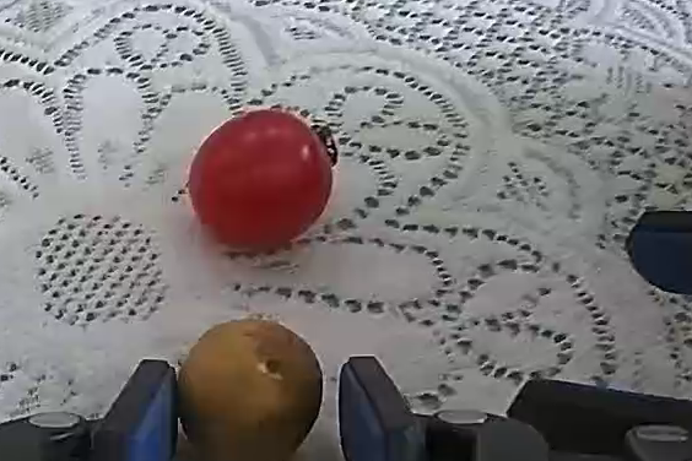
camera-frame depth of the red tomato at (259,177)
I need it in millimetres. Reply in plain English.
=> The estimated depth of the red tomato at (259,177) from the camera is 197 millimetres.
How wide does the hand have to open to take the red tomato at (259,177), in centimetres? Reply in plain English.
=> The span of the red tomato at (259,177) from edge to edge is 3.2 centimetres.
